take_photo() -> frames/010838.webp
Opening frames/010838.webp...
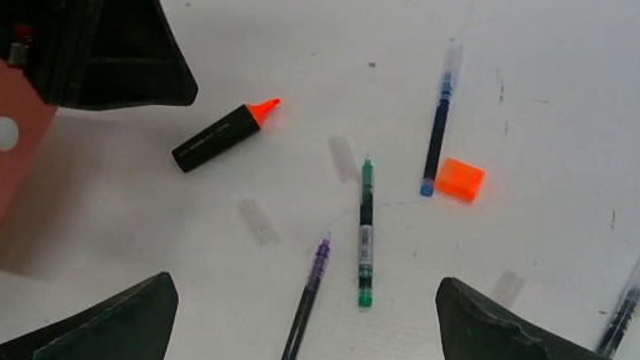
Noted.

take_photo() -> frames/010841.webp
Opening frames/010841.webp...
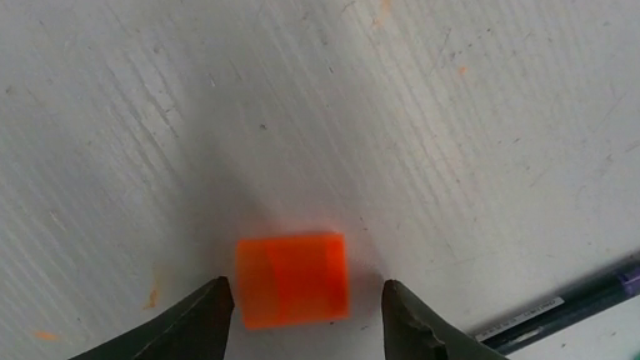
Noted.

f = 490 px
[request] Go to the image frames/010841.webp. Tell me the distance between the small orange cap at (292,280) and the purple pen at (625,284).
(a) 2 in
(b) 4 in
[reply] b
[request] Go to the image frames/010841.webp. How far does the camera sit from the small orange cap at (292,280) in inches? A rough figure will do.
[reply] 5 in
